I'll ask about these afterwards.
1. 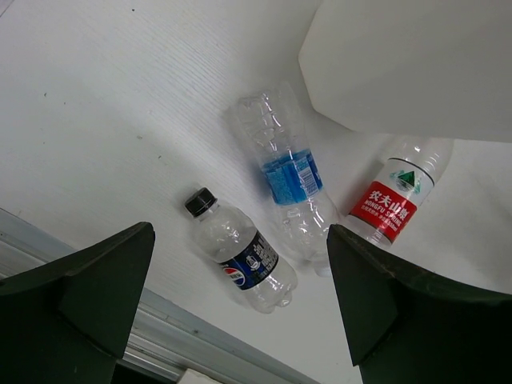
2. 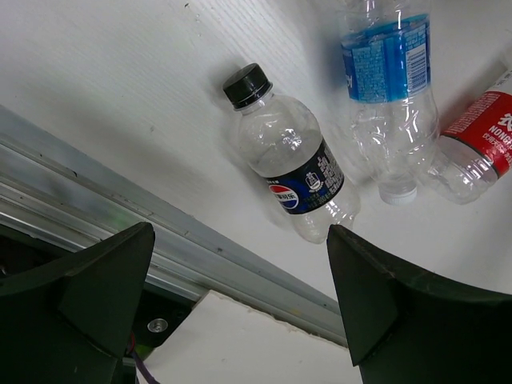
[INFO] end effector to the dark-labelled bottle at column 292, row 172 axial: 75 millimetres
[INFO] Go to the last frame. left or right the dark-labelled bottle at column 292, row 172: Right
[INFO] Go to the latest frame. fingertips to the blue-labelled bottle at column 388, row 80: 148 millimetres
